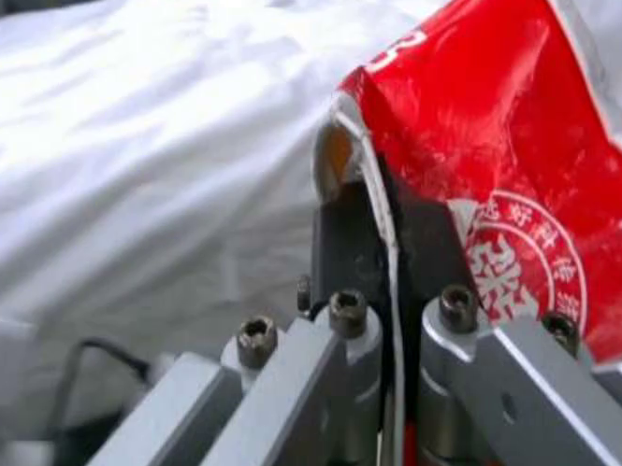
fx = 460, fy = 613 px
Operator: What is the distance between the camera and the surface at column 48, row 208?
A: 42.9 centimetres
B: 67.7 centimetres
C: 27.2 centimetres
D: 17.3 centimetres
Robot: A
Operator: What is the distance between the camera and the surface at column 102, row 364?
A: 201.0 centimetres
B: 77.0 centimetres
C: 124.4 centimetres
D: 47.7 centimetres
Robot: D
Operator: What is the distance between the camera and the surface at column 73, row 142?
A: 68.3 centimetres
B: 44.4 centimetres
Robot: B
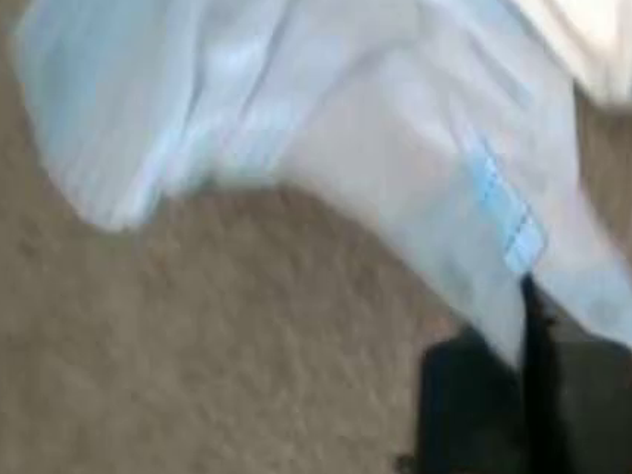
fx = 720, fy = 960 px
Operator: What is the distance between the camera and the surface at column 397, row 273?
A: 35.8 centimetres
B: 16.9 centimetres
C: 160.6 centimetres
D: 75.8 centimetres
Robot: B
Operator: What is the distance between the camera and the surface at column 478, row 293?
A: 12.7 centimetres
B: 8.8 centimetres
Robot: A
Operator: What is the distance between the camera and the surface at column 195, row 414?
A: 78.6 centimetres
B: 36.2 centimetres
C: 16.7 centimetres
D: 170.3 centimetres
Robot: C
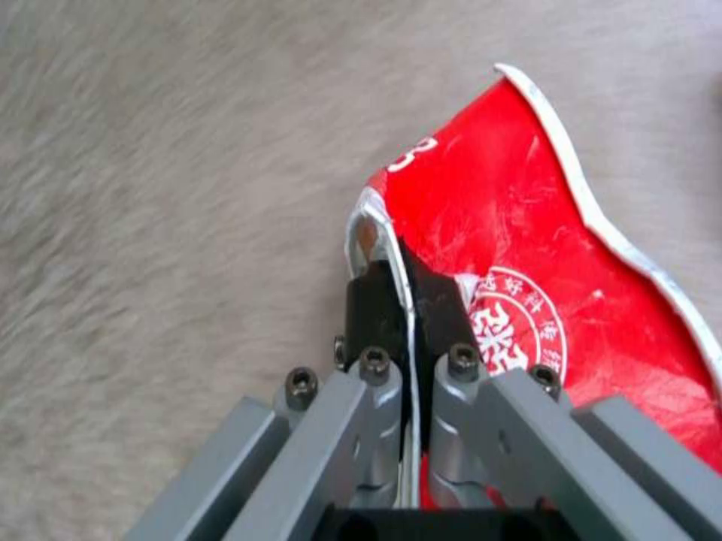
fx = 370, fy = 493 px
Operator: What is the distance between the camera and the surface at column 302, row 493?
A: 6.1 centimetres
B: 8.5 centimetres
C: 16.7 centimetres
D: 11.9 centimetres
Robot: A
Operator: What is the distance between the camera and the surface at column 115, row 264?
A: 14.0 centimetres
B: 29.7 centimetres
Robot: A
Operator: What is the distance between the camera and the surface at column 44, row 409?
A: 12.2 centimetres
B: 17.2 centimetres
Robot: A
